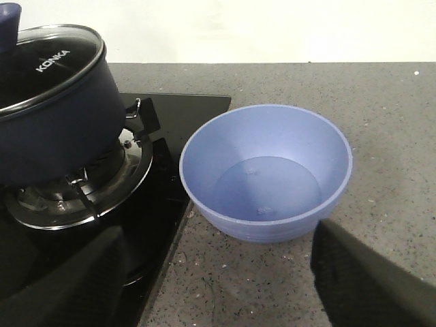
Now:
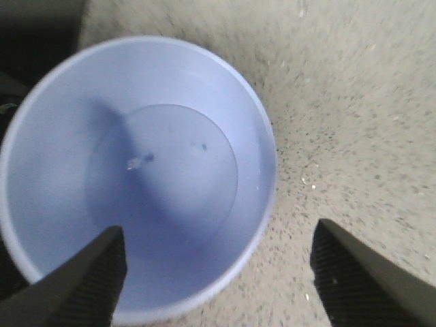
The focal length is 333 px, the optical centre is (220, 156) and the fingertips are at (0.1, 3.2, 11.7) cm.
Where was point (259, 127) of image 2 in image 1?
[341, 156]
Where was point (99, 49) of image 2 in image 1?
[239, 109]
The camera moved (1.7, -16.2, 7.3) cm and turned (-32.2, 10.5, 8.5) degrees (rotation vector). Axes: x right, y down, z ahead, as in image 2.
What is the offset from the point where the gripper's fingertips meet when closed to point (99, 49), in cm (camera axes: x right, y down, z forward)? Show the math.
Same point in image 1: (239, 109)
Lens distortion: small
Corrected for the turn = (239, 109) rotated by (32.2, -10.5, -8.5) degrees = (146, -125)
Disparity in y = -125 − 49 = -174 px
Pixels from centre = -125 − 156 = -281 px
Depth = (focal length × move down − pixels from centre × move ahead) / disparity = (333 × (-16.2) − (-281) × 7.3) / (-174) = (-5394.6 − (-2051.3)) / (-174) = -3343.3 / (-174) = 19.2 cm
Right of the camera = (x − centre x) × depth / focal length = (99 − 220) × 19.2 / 333 = -7.0 cm
Down from the camera = (y − centre y) × depth / focal length = (49 − 156) × 19.2 / 333 = -6.2 cm
Offset = (right, down, depth) − fingertips = (-7.0, -6.2, 19.2) − (0.1, 3.2, 11.7) = (-7.1, -9.4, 7.5) cm
Is that point where the fingertips would close? no
